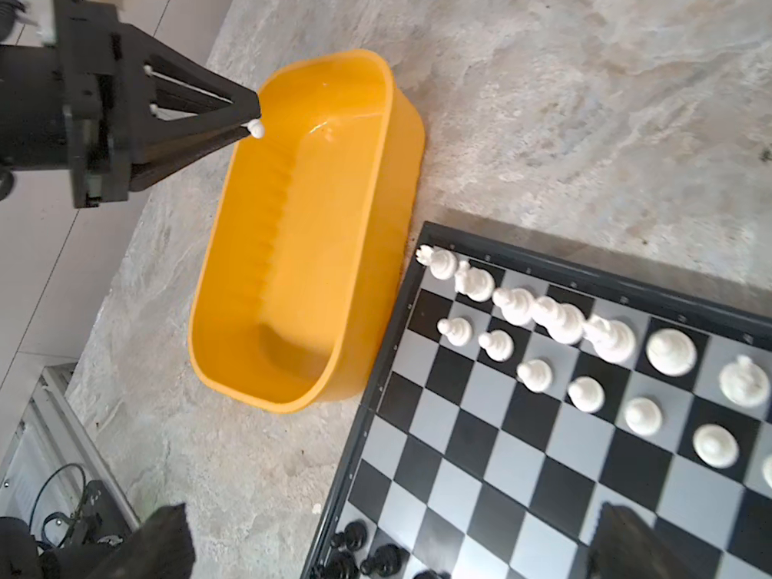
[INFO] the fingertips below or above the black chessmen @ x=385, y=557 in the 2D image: above
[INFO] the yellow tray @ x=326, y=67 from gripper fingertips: 14.7 inches
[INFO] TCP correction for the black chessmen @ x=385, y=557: right 0.0 inches, down 8.1 inches
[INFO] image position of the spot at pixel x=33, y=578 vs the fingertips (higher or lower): lower
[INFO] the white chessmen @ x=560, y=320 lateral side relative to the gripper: right
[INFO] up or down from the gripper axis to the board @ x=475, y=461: down
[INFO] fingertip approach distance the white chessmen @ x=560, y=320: 6.6 inches
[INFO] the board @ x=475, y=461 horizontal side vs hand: right
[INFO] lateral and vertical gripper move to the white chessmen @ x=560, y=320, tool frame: right 3.7 inches, down 2.9 inches
